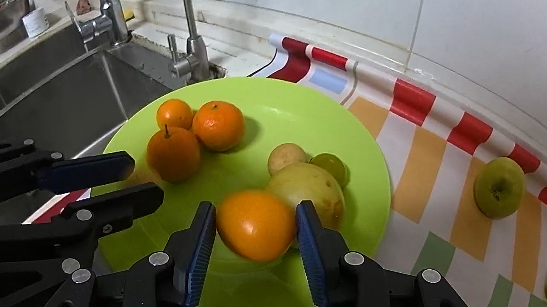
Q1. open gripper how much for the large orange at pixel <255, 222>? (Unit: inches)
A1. Approximately 1.4 in.

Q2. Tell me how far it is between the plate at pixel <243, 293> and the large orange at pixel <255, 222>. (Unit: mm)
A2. Approximately 55 mm.

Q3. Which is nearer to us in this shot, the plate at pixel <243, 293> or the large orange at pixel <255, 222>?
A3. The large orange.

